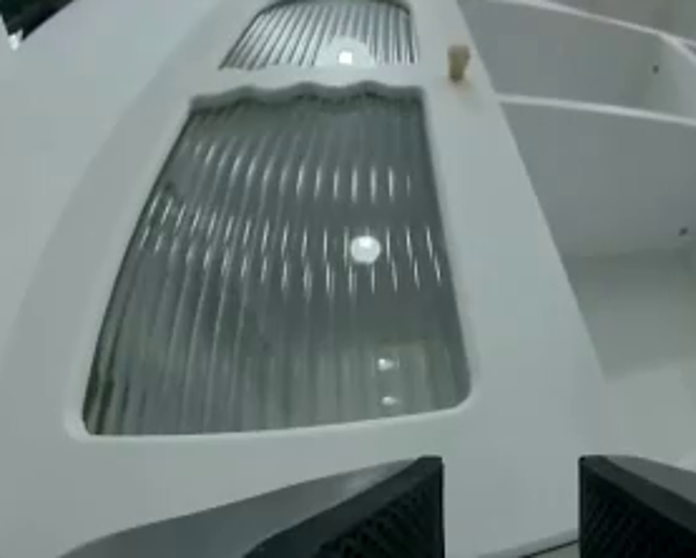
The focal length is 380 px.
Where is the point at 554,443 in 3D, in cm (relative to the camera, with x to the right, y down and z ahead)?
(7.3, 6.5, 12.2)

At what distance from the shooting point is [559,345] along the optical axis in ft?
0.47

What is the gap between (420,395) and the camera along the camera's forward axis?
0.15 m

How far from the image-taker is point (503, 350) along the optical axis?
147mm

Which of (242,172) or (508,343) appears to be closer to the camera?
(508,343)

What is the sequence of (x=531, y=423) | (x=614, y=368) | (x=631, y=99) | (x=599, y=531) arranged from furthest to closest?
(x=631, y=99), (x=614, y=368), (x=531, y=423), (x=599, y=531)

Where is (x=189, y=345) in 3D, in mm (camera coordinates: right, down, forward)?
(-74, 30, 186)

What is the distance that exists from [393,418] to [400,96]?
0.764ft

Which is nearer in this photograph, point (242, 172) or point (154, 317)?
point (154, 317)

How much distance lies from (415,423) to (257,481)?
0.07 meters

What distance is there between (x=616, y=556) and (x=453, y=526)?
0.205 ft

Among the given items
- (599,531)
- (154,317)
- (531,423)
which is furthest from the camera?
(154,317)

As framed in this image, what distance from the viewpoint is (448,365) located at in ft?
0.52

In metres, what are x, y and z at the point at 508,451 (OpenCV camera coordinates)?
(0.055, 0.065, 0.124)

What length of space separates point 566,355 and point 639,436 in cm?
31.3

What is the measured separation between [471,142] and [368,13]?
0.824ft

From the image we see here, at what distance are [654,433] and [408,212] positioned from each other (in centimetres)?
37.9

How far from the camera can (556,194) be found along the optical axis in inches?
14.25

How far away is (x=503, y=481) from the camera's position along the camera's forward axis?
11.9 cm

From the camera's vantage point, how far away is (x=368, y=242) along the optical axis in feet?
0.67

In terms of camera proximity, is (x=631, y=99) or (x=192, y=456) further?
(x=631, y=99)

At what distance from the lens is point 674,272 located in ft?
1.37

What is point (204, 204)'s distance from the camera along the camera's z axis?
23.6cm
